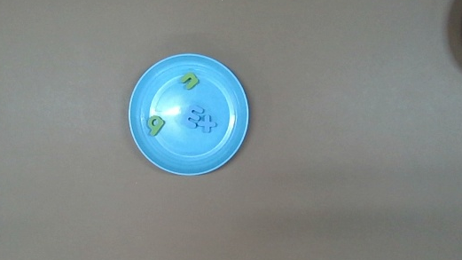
Does the width of the blue plate exceed 41 centimetres? (Y/N)

N

